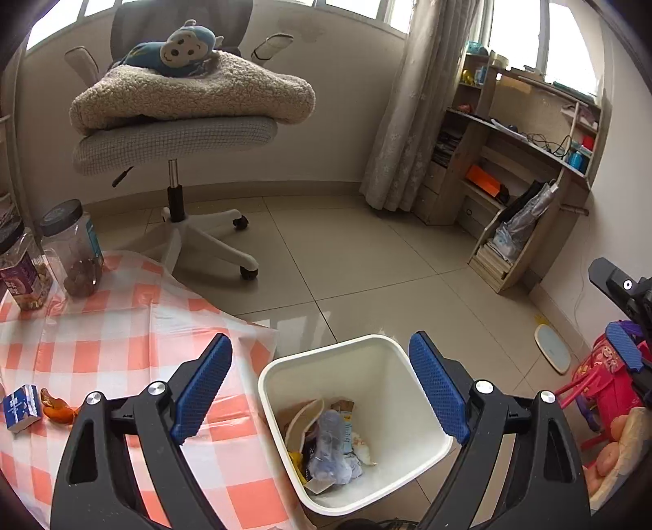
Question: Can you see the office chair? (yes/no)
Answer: Yes.

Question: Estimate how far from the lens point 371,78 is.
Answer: 1062 millimetres.

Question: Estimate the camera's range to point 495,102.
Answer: 1066 millimetres.

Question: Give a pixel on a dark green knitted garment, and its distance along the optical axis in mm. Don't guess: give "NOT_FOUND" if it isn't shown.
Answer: NOT_FOUND

